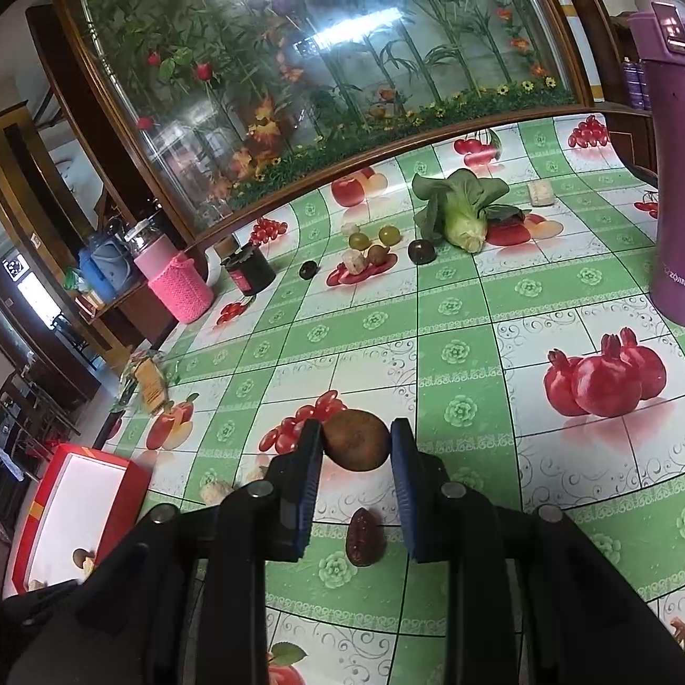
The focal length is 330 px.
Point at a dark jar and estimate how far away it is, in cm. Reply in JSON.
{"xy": [247, 267], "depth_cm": 41.9}
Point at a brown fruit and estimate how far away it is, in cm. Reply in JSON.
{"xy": [356, 438], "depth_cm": 10.9}
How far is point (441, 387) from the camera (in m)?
0.20
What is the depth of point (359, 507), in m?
0.17
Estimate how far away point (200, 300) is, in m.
0.48
